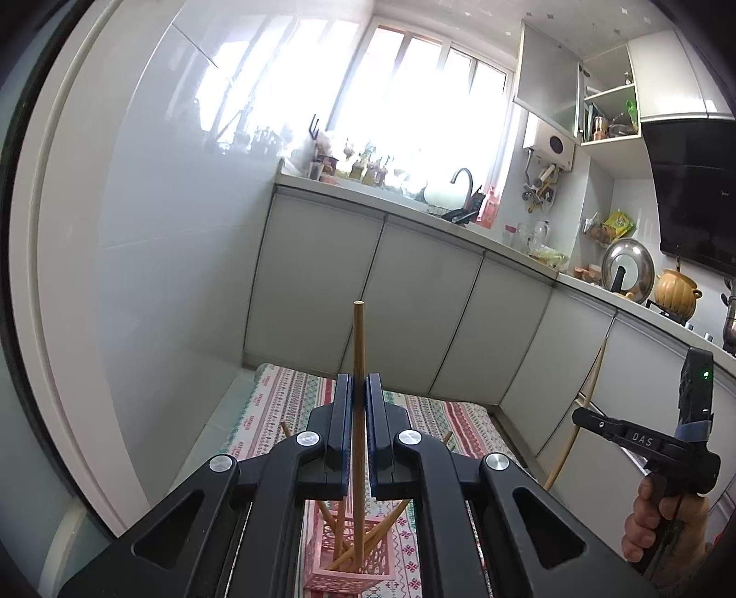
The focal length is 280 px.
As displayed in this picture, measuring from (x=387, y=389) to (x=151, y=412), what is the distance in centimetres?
93.1

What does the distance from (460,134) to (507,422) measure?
1.686m

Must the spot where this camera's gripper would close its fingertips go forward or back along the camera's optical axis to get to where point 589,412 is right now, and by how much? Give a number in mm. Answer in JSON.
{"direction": "forward", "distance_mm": 65}

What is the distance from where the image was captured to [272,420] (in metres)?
0.478

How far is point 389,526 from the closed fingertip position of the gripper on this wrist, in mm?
214

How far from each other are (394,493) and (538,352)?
1.280 meters

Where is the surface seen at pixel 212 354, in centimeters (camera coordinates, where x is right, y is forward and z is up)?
(-42.7, 73.0, -12.7)

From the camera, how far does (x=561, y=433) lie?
79.1cm

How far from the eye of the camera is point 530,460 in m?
0.904

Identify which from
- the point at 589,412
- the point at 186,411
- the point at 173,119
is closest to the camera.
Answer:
the point at 589,412

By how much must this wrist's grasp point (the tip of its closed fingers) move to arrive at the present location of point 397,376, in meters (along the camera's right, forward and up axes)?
(0.158, 1.019, -0.242)

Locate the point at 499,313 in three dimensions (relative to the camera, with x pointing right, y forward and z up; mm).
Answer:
(583, 1079, -10)

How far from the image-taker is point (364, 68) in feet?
4.267

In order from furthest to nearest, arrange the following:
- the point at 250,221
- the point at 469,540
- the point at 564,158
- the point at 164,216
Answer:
the point at 564,158, the point at 250,221, the point at 164,216, the point at 469,540

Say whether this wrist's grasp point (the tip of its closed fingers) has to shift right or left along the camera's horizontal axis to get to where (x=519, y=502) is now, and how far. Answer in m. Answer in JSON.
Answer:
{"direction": "right", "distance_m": 0.043}

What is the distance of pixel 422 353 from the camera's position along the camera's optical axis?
3.667 feet

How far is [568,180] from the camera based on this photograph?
1.267 m

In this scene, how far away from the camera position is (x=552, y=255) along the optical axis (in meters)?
1.191

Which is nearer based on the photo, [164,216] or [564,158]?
[164,216]

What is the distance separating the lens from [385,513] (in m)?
0.349

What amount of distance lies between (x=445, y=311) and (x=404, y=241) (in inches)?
12.52

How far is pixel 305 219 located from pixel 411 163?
3.062 feet

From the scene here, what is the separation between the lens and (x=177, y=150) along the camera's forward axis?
1.028ft

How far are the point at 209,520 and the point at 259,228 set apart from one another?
0.947 meters

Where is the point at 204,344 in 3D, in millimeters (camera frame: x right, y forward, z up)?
(-411, 663, -91)

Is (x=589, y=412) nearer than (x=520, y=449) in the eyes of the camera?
Yes

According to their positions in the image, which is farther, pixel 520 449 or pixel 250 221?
pixel 520 449
